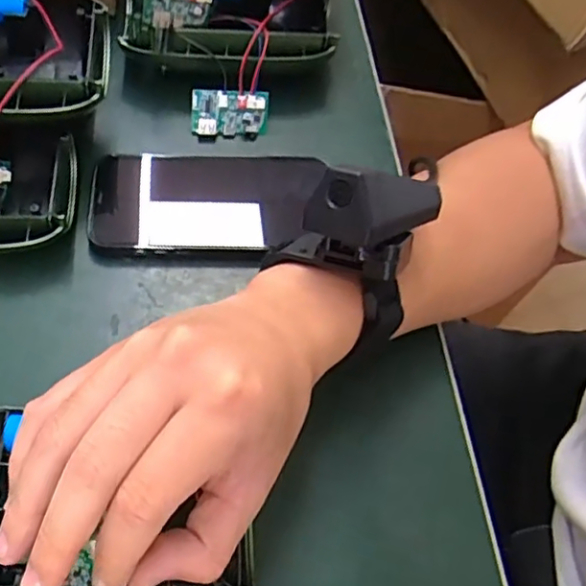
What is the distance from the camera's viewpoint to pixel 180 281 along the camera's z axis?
37.6 cm

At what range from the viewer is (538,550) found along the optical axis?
0.44 meters

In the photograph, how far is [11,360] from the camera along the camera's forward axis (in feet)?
1.08

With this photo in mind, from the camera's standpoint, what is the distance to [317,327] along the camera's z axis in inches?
10.71

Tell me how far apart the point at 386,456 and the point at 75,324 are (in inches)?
7.75

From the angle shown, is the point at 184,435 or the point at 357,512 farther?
the point at 357,512

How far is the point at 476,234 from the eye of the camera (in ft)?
1.13

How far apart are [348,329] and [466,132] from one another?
597 millimetres

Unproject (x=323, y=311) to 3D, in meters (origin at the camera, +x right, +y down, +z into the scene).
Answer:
(0.011, 0.009, 0.280)

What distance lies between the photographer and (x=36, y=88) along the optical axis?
351 millimetres

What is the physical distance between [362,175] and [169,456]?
13.8 centimetres

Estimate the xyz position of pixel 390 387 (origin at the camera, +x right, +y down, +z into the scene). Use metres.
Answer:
(0.052, 0.056, 0.356)

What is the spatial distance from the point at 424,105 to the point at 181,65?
0.42 metres

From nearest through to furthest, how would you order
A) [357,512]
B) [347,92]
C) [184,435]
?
[184,435] < [357,512] < [347,92]

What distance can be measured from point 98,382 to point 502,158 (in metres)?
0.28

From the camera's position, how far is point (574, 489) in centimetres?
40.8

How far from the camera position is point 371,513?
12.69 inches

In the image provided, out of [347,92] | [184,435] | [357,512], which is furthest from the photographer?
[347,92]

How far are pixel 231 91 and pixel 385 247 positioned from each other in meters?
0.23

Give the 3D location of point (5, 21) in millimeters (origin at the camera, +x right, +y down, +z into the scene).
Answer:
(-190, -176, 375)

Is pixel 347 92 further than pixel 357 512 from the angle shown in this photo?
Yes

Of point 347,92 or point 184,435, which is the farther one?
point 347,92

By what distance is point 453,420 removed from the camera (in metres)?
0.35
